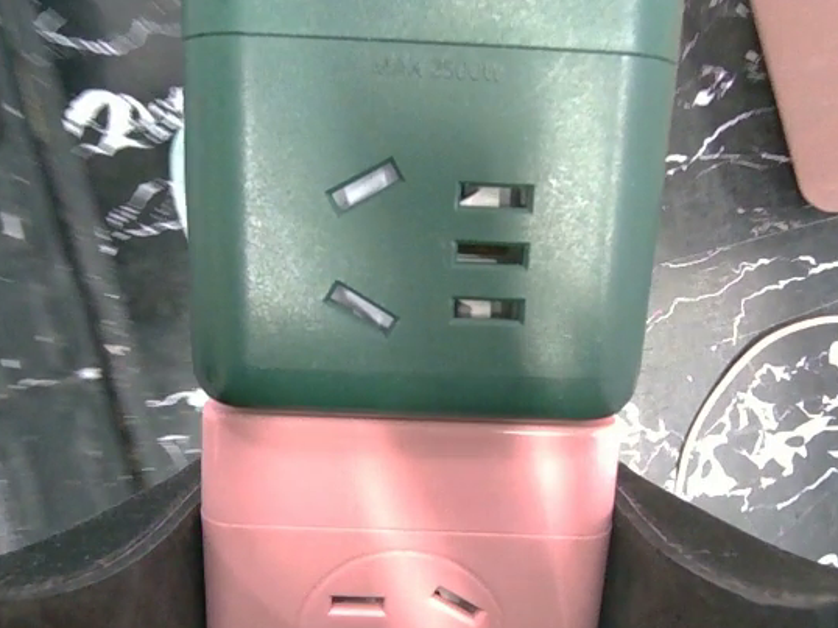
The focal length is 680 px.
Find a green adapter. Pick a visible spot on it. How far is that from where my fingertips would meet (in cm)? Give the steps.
Where the fingertips would meet: at (408, 436), depth ≈ 14.9 cm
Green adapter: at (432, 105), depth ≈ 7.9 cm
Forward = object depth - fingertip depth = 7.9 - 14.9 = -7.0 cm
Right of the fingertips ≈ 0.4 cm
Down from the fingertips ≈ -4.8 cm
Distance = sqrt(forward^2 + right^2 + down^2) = sqrt((-7.0)^2 + 0.4^2 + (-4.8)^2) = 8.5 cm
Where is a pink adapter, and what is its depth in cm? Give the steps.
Location: (408, 533)
Opposite edges: (204, 559), (605, 559)
Apparent span = 605 - 204 = 401 px
Actual span ≈ 5.5 cm
Depth = focal length * actual span / apparent span = 680 * 5.5 / 401 = 9.3 cm
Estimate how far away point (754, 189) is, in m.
0.307
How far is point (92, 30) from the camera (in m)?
0.307
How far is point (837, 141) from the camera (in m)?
0.259
